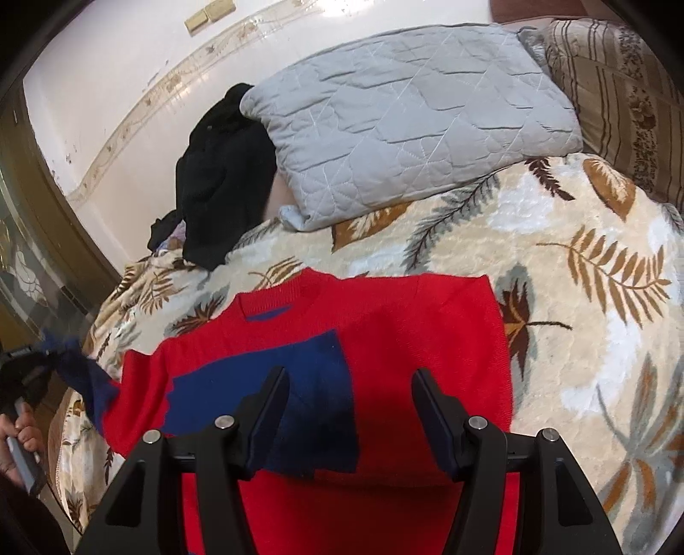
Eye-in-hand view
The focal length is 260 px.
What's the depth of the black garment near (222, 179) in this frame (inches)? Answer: 17.9 inches or so.
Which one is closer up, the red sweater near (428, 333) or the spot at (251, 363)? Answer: That's the red sweater near (428, 333).
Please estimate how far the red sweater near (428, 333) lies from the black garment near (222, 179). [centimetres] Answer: About 49.4 centimetres apart.
